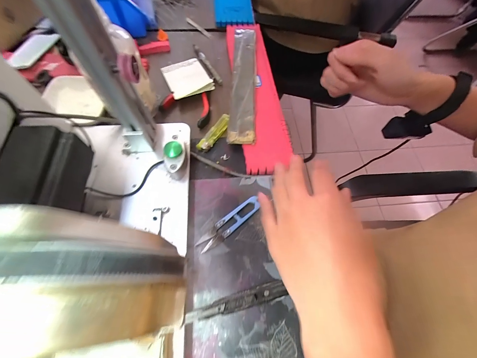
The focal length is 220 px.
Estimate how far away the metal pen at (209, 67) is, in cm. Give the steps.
Edge pixels: (193, 45), (221, 85)
True span across the line of sight: about 9.4 cm
Span in the image = sqrt((221 - 193)^2 + (85 - 45)^2) = 49 px
Depth = focal length * true span / span in the image = 220 * 9.4 / 49 = 42.2 cm
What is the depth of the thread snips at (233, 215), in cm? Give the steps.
Edge pixels: (195, 246), (256, 196)
True span across the line of sight: about 10.6 cm
Span in the image = sqrt((256 - 195)^2 + (246 - 196)^2) = 79 px
Depth = focal length * true span / span in the image = 220 * 10.6 / 79 = 29.5 cm
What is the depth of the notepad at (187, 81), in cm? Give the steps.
Edge pixels: (167, 84), (207, 73)
True span across the line of sight: about 7.4 cm
Span in the image = sqrt((207 - 167)^2 + (84 - 73)^2) = 41 px
Depth = focal length * true span / span in the image = 220 * 7.4 / 41 = 39.7 cm
